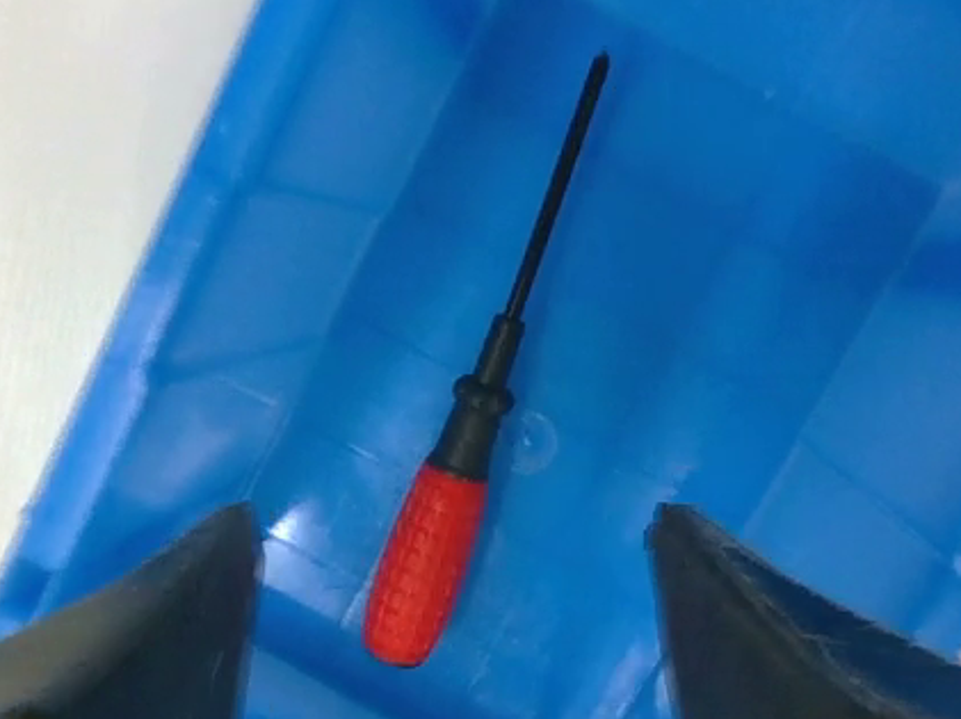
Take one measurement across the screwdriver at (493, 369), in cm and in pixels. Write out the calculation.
Physical size ≈ 17.1 cm
Endpoints: (388, 663), (606, 55)
Apparent size = √((606 - 388)² + (663 - 55)²) = 646 px
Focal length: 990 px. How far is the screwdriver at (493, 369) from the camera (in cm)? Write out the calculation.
Depth = focal length × physical size / apparent size = 990 × 17.1 / 646 = 26.2 cm
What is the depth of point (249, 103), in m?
0.174
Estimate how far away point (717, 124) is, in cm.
25.2
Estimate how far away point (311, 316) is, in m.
0.253
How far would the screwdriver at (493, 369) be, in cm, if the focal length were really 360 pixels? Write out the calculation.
Depth = focal length × physical size / apparent size = 360 × 17.1 / 646 = 9.5 cm
